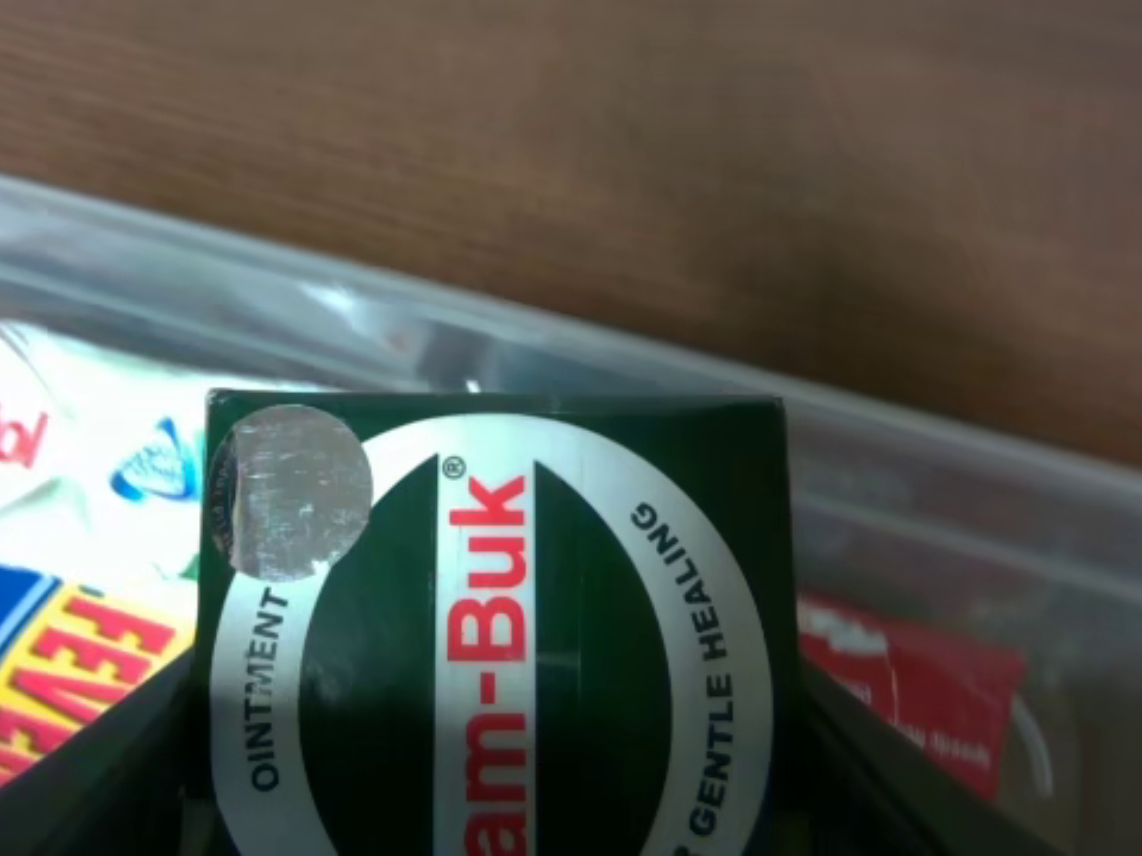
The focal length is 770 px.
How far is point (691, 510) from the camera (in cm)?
8.0
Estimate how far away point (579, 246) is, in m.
0.234
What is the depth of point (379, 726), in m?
0.075
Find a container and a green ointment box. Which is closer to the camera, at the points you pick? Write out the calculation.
Container: pixel (993, 538), depth ≈ 20.4 cm
Green ointment box: pixel (496, 662), depth ≈ 7.6 cm
Compare the depths: 7.6 < 20.4
Answer: green ointment box
